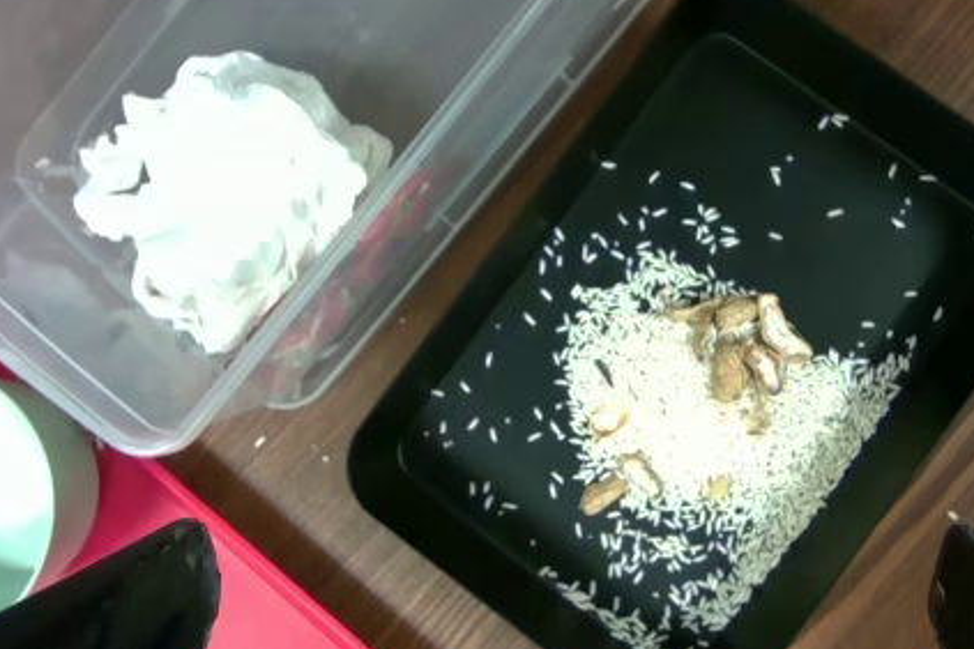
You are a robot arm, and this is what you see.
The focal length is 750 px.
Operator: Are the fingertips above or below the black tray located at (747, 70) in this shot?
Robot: below
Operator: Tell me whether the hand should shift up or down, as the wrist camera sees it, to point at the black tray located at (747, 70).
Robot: up
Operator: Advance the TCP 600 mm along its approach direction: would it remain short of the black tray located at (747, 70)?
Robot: nope
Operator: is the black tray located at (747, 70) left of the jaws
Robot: nope
